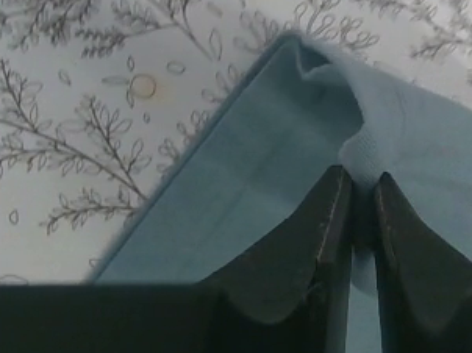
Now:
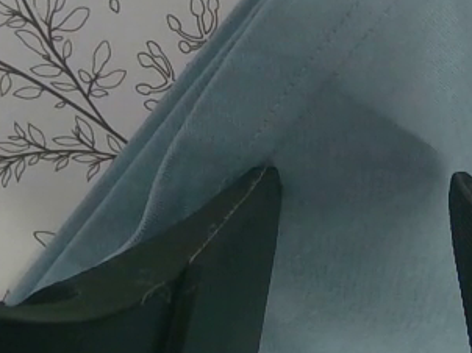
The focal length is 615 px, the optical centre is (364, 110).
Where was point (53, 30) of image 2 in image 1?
[110, 133]
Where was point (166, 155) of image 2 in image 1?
[173, 210]
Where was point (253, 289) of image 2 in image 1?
on the gripper
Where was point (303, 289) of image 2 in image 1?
hidden
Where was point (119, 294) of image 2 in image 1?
on the gripper
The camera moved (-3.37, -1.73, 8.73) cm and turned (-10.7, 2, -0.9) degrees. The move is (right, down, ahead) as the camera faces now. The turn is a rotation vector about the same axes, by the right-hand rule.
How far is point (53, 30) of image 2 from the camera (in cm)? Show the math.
In image 1: (110, 133)
Lens distortion: small
Corrected for the turn = (110, 133) rotated by (10.7, -2, 0.9) degrees = (82, 13)
Parallax in x = 82 - 53 = 29 px
Pixels from centre = 82 - 364 = -282 px
Depth = (focal length × move right - pixels from centre × move ahead) / parallax = (615 × (-3.37) - (-282) × 8.73) / 29 = (-2072.55 - (-2461.86)) / 29 = 389.31 / 29 = 13.4 cm
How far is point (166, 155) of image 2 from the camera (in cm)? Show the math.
In image 1: (173, 210)
Lens distortion: small
Corrected for the turn = (173, 210) rotated by (10.7, -2, 0.9) degrees = (151, 92)
Parallax in y = 92 - 155 = -63 px
Pixels from centre = 92 - 110 = -18 px
Depth = (focal length × move down - pixels from centre × move ahead) / parallax = (615 × (-1.73) - (-18) × 8.73) / (-63) = (-1063.95 - (-157.14)) / (-63) = -906.81 / (-63) = 14.4 cm
